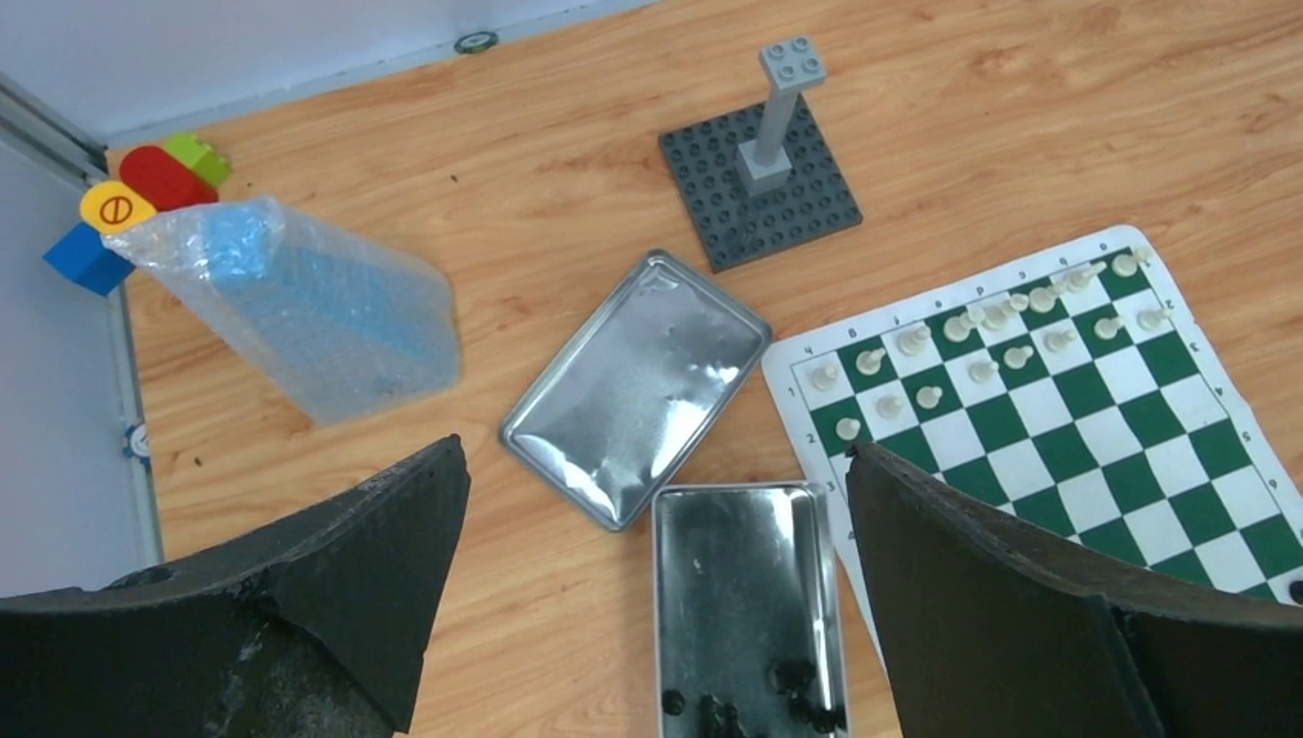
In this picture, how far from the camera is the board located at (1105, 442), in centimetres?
48.9 cm.

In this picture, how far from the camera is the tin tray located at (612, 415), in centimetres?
49.2 cm.

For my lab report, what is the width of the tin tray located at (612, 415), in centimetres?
12.2 cm.

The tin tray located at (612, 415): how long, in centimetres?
19.3 cm.

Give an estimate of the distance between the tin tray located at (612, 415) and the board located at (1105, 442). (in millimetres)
366 mm.

